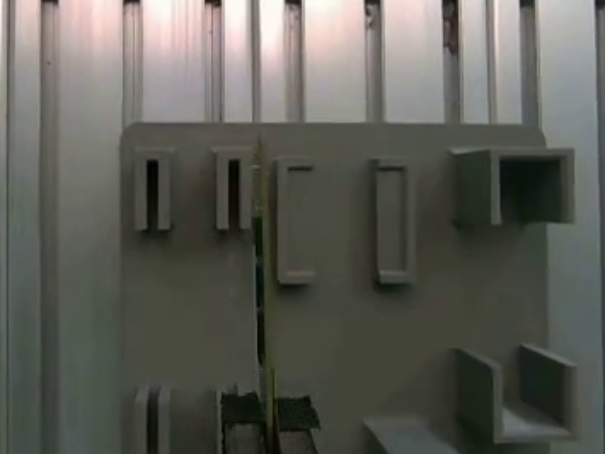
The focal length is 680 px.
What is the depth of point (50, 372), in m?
0.322
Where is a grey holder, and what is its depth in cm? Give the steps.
Pixel: (537, 417)
Edge pixels: (457, 394), (575, 394)
Size in the image = 575 - 457 = 118 px
Physical size ≈ 5.0 cm
Depth = focal length * physical size / size in the image = 680 * 5.0 / 118 = 28.8 cm
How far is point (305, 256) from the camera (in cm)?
31.3
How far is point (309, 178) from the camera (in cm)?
31.5
